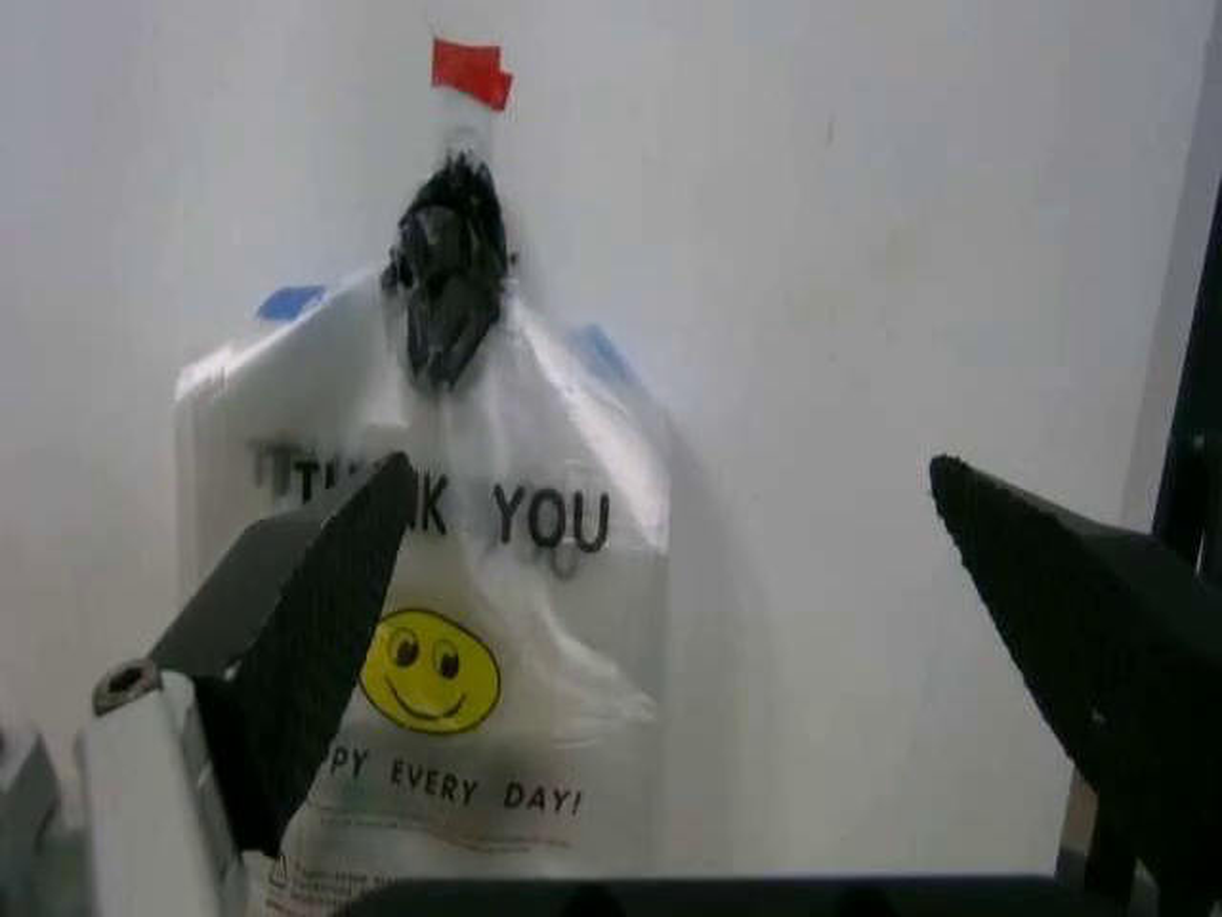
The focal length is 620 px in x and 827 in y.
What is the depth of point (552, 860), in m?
0.418
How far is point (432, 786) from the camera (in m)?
0.438
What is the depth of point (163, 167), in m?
0.465
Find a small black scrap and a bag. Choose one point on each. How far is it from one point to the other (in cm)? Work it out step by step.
Small black scrap: at (447, 256), depth ≈ 41.6 cm
Bag: at (493, 749), depth ≈ 43.5 cm
Offset in the image plane ≈ 25.6 cm
Depth offset = 43.5 − 41.6 = 1.9 cm
Total distance = √(offset in the image plane² + depth offset²) = √(25.6² + 1.9²) = 25.7 cm
